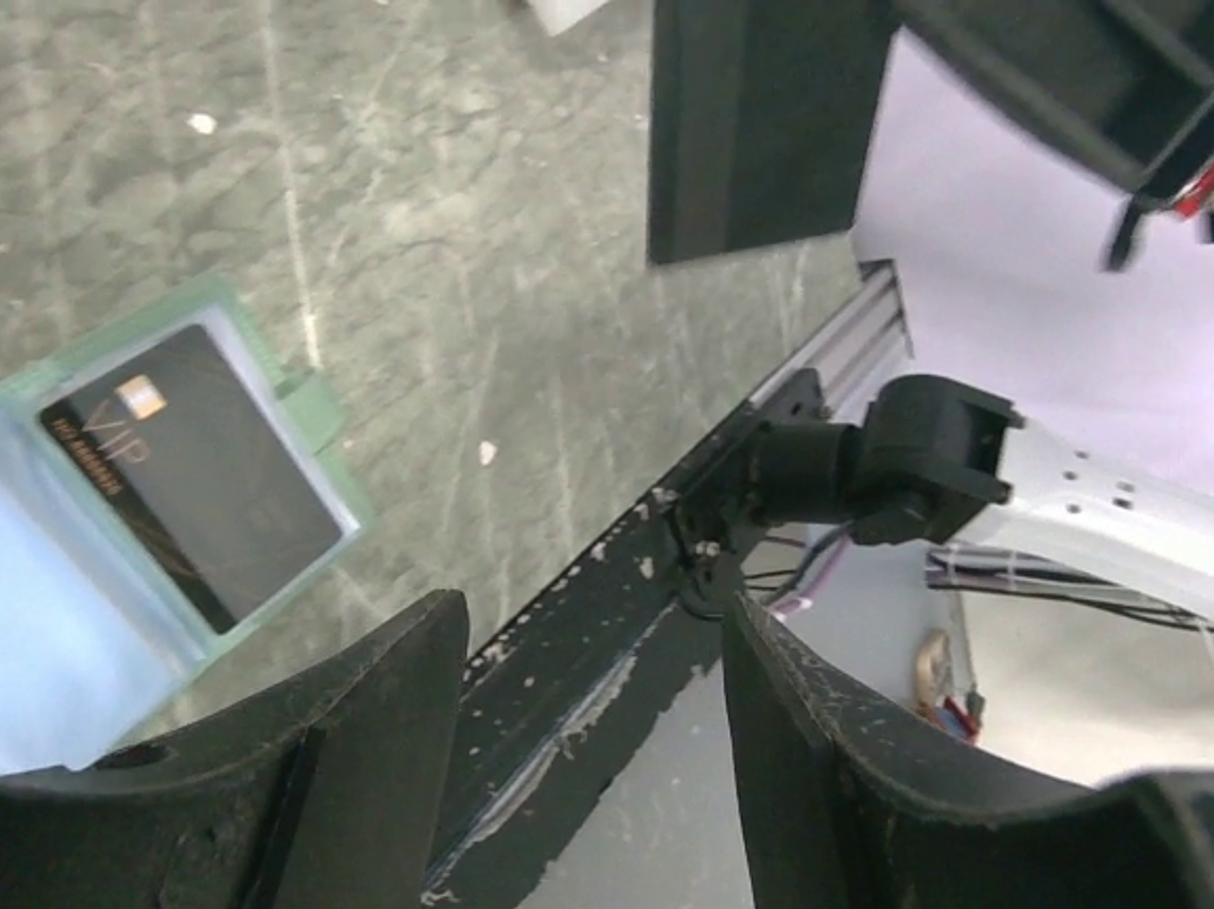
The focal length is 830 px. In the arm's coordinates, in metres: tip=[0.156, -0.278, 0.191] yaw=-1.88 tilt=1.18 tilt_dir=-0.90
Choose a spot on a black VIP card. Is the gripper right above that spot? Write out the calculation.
Black VIP card: at (167, 432)
Spot straight below the gripper: (191, 572)
Error right in the picture ≈ -0.008 m
Error up in the picture ≈ 0.042 m
Picture right, in the arm's axes = (cos(yaw), sin(yaw)) = (cos(-1.88), sin(-1.88)) = (-0.304, -0.953)
Picture up, in the arm's axes = (-sin(yaw), cos(yaw)) = (0.953, -0.304)
Move = error right × picture right + error up × picture up = -0.008 × (-0.304, -0.953) + 0.042 × (0.953, -0.304) = (0.042, -0.005) m
Target = tip + move = (0.156, -0.278) + (0.042, -0.005) = (0.198, -0.283) m
Length of the move = √(0.042² + (-0.005)²) = 0.042 m
Lined up (within 0.02 m)? 0.042 ≥ 0.02, so no
